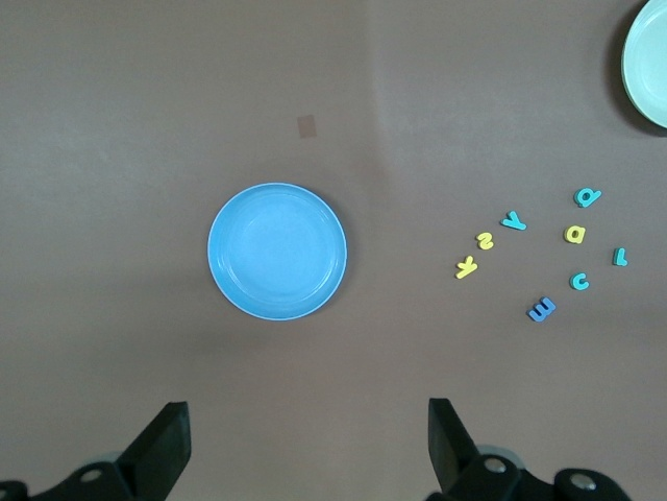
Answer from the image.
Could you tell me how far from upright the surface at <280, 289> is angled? Roughly 86°.
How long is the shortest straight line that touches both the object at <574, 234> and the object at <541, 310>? Roughly 0.09 m.
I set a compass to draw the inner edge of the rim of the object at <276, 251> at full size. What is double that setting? Roughly 0.18 m.
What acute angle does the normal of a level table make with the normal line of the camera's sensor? Roughly 8°.
